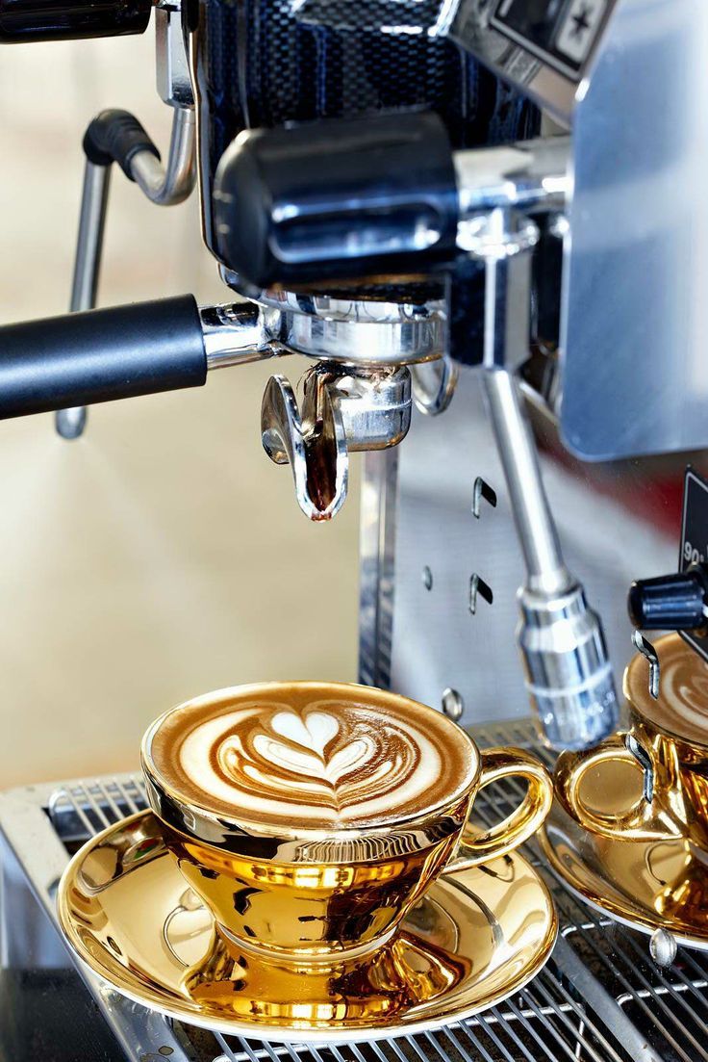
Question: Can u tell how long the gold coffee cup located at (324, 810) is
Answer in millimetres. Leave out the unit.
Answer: 123

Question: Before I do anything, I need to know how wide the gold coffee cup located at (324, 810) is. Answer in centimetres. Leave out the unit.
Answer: 8.4

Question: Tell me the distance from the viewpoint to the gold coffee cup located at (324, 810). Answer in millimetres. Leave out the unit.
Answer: 715

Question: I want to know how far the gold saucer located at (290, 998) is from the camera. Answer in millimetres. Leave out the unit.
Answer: 711

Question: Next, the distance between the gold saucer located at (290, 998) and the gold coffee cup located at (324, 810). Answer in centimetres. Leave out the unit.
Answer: 5.9

